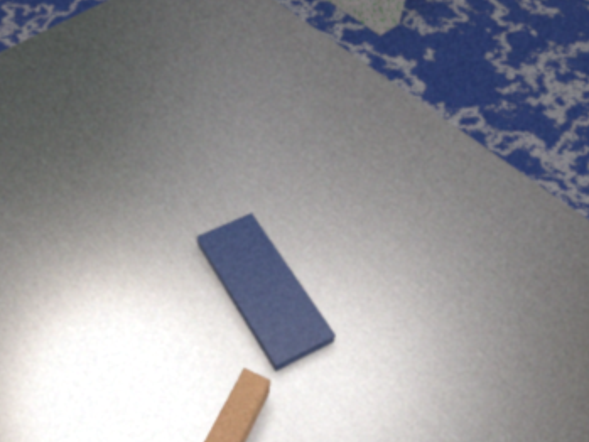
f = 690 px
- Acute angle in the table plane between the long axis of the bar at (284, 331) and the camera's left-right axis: 59 deg
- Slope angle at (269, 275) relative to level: 0 deg
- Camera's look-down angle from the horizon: 53 deg
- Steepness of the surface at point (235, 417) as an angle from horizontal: 0 deg
